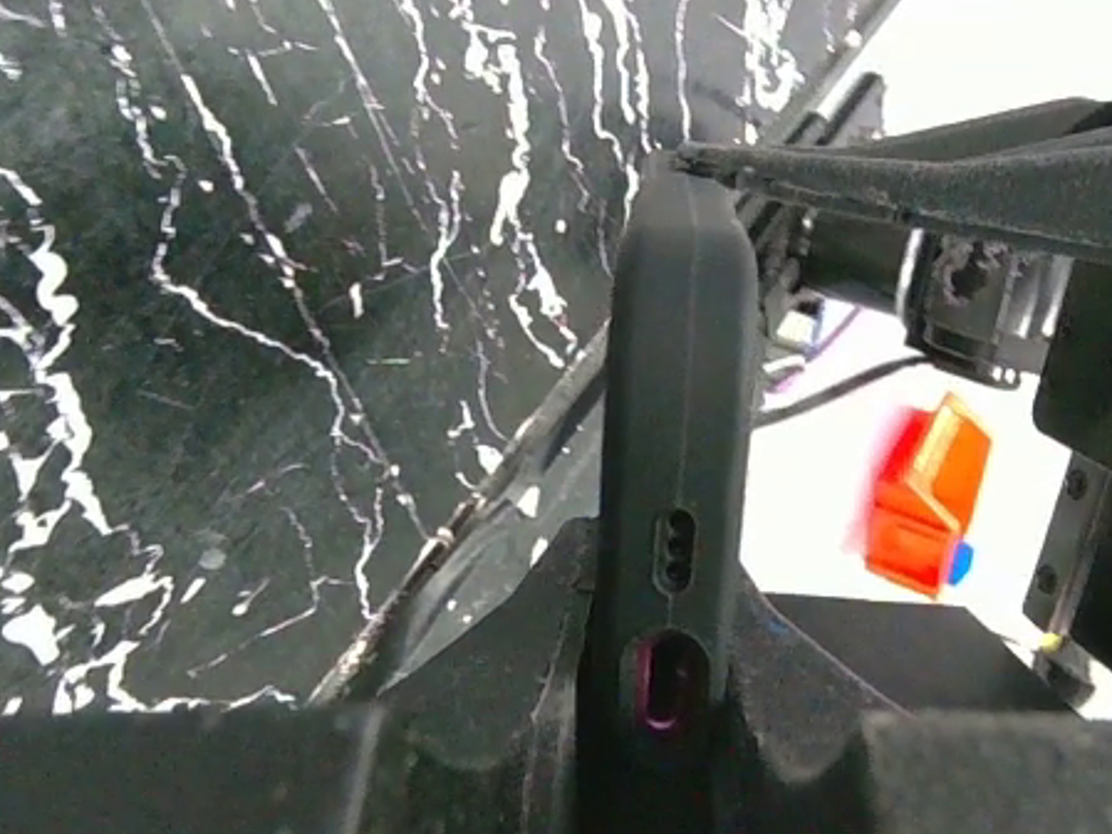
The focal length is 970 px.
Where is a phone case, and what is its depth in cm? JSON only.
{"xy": [682, 392], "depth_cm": 7.8}
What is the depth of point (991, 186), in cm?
12.7
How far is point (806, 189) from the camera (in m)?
0.137
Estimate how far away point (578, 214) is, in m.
0.312
